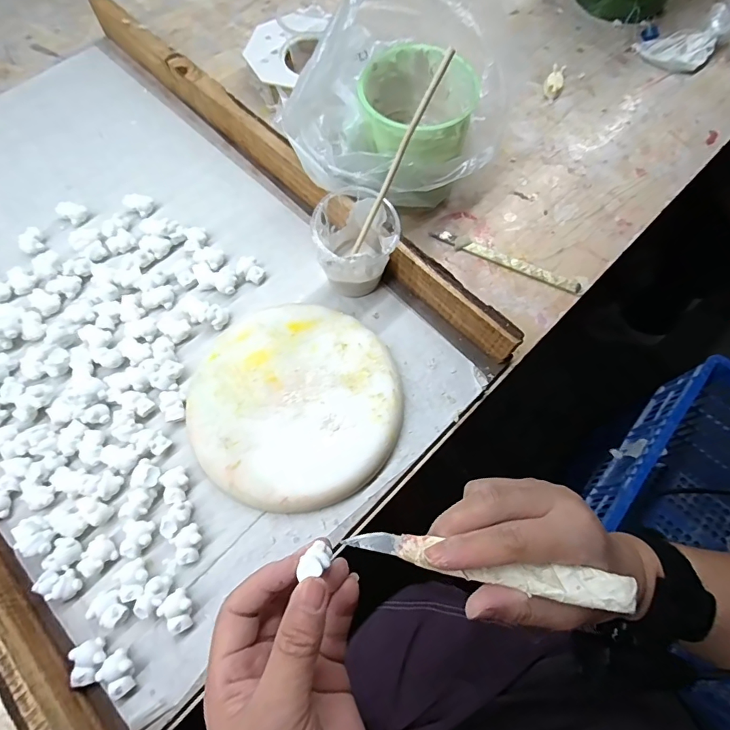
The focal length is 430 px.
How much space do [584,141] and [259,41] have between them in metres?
0.368

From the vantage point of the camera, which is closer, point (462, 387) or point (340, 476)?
point (340, 476)

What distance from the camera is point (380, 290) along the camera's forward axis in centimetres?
39.0

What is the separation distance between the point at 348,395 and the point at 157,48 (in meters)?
0.421

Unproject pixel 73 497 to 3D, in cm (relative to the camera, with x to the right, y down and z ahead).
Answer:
(-21.3, 9.7, 31.8)

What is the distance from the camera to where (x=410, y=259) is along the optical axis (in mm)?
358

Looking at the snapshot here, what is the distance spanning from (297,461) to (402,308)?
6.36 inches

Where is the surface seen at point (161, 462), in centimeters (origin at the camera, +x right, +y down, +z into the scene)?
(-15.6, 7.5, 33.2)

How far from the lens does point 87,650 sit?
27.8cm

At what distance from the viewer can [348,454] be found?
1.043ft

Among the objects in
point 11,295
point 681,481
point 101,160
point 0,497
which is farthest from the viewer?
point 681,481

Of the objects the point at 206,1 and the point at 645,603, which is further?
the point at 206,1

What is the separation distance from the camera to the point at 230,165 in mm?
445

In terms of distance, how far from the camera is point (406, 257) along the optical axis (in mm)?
362

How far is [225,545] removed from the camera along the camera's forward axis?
313 mm

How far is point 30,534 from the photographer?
0.293 metres

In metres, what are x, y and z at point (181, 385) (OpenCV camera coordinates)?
(-0.151, 0.016, 0.356)

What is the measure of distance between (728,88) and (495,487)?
572mm

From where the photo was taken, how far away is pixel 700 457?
1039 mm

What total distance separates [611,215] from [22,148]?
611 mm

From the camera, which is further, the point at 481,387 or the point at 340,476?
the point at 481,387

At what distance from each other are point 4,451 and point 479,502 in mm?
343

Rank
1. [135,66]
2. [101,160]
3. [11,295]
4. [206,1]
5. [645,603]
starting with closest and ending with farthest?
[645,603] < [11,295] < [101,160] < [135,66] < [206,1]
